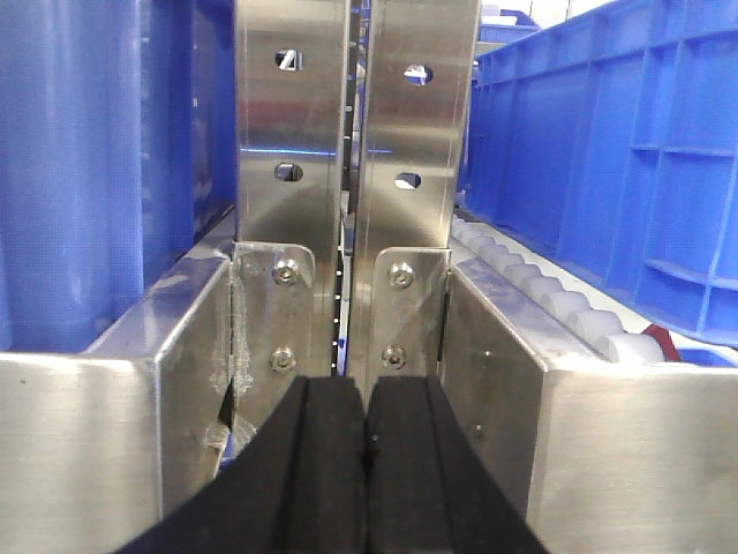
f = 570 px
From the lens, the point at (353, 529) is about 7.2 cm away.
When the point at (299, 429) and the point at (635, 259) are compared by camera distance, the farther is the point at (635, 259).
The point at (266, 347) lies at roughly 27.7 cm from the camera.
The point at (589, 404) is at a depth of 16.4 cm.
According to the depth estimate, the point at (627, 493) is 16.7 cm from the camera.
